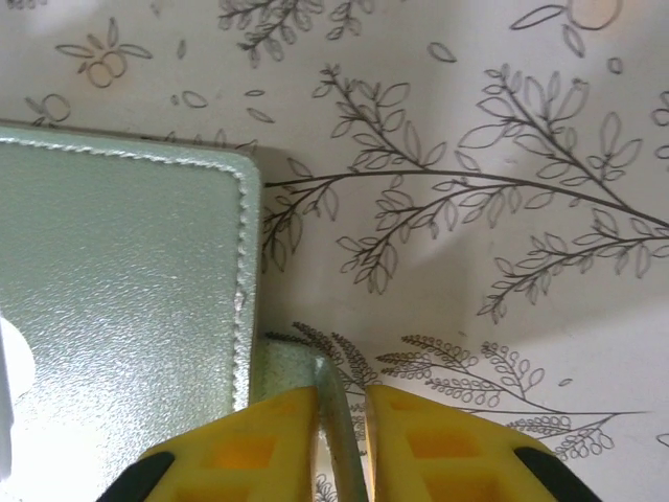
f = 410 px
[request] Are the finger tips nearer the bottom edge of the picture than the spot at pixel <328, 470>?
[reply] No.
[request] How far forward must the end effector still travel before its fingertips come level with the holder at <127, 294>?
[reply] Close to 9 millimetres.
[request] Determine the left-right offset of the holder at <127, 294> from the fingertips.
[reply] Around 48 millimetres left.
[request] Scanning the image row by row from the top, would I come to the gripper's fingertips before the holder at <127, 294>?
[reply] No.
